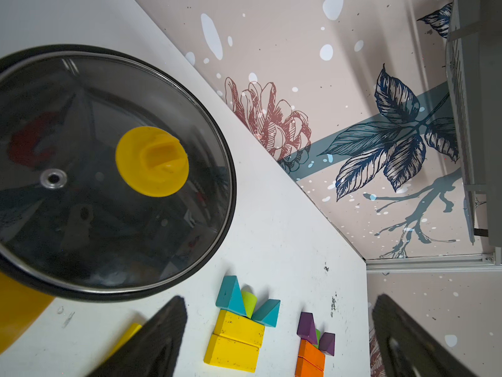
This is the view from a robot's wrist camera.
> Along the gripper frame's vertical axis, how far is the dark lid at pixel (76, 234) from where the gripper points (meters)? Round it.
up by 0.01 meters
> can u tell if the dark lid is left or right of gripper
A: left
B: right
A
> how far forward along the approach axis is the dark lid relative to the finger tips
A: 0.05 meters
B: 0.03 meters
B
